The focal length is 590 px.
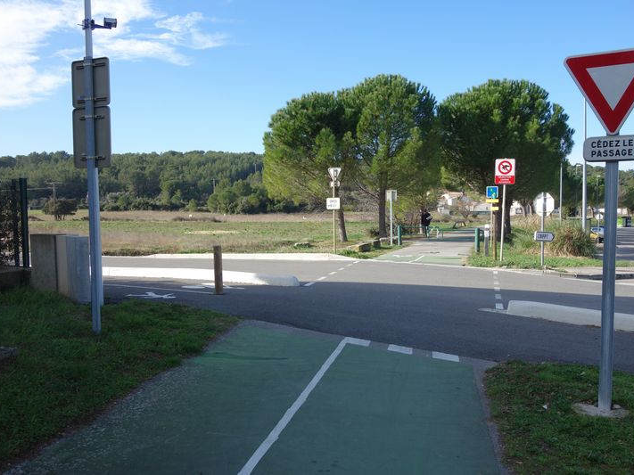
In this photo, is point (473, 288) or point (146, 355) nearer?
point (146, 355)

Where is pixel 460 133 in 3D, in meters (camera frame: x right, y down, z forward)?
(8.84, -6.43, 35.84)

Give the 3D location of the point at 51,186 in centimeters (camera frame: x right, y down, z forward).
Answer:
(-2310, -442, 5143)

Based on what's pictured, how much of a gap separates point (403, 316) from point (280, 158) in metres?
23.1

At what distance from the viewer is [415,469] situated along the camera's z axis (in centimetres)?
410

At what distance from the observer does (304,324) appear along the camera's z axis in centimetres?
940

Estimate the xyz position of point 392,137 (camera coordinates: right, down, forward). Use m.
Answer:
(4.25, -5.60, 32.69)

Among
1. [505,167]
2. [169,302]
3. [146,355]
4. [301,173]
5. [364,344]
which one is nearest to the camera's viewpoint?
[146,355]

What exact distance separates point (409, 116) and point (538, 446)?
1148 inches

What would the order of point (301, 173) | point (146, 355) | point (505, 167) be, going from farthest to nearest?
1. point (301, 173)
2. point (505, 167)
3. point (146, 355)

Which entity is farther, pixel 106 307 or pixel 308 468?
pixel 106 307

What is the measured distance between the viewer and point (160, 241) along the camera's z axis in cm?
3022

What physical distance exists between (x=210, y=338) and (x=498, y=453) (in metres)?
4.55

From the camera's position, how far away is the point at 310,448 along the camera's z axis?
4.45 metres

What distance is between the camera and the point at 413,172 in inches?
1289

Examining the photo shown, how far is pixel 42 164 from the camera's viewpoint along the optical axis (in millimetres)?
67967

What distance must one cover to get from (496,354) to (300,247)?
20.3 m

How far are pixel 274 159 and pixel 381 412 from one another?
92.8 feet

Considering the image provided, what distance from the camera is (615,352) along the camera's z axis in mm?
7772

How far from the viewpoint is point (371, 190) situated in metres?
35.1

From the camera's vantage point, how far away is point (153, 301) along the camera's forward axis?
1027 centimetres

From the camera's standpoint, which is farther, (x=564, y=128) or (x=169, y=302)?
(x=564, y=128)

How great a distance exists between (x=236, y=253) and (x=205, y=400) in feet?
60.9
